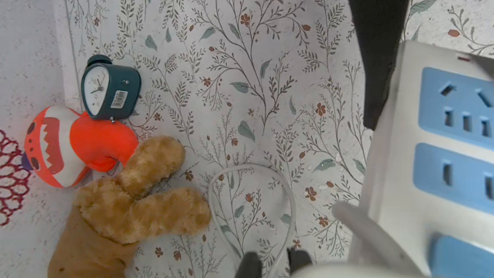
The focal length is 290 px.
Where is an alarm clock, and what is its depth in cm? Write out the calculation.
Pixel: (109, 88)
Opposite edges: (99, 119), (117, 65)
Size in pixels = sqrt((117 - 99)^2 + (119 - 65)^2) = 57 px
Real size ≈ 8.7 cm
Distance = focal length * real size / size in pixels = 290 * 8.7 / 57 = 44.3 cm
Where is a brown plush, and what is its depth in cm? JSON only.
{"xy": [115, 217], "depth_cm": 40.0}
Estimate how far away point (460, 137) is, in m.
0.115
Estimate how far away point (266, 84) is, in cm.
40.8
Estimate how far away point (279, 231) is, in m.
0.404
